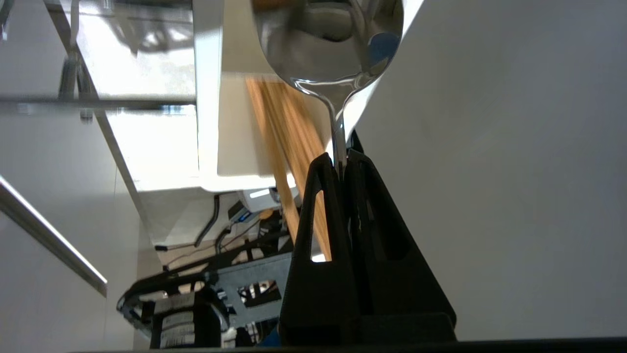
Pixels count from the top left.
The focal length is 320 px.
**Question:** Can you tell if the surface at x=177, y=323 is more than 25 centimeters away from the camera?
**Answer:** Yep

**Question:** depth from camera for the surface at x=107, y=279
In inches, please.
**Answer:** The surface at x=107, y=279 appears at a camera distance of 28.0 inches.

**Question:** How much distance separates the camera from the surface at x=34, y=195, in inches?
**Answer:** Seen from the camera, the surface at x=34, y=195 lies at a depth of 17.4 inches.

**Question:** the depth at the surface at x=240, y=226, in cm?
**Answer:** The estimated depth of the surface at x=240, y=226 from the camera is 152.6 centimeters.

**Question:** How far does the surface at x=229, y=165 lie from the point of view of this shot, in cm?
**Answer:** The distance between the lens and the surface at x=229, y=165 is 18.5 centimeters.

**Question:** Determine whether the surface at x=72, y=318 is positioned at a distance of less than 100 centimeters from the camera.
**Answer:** Yep

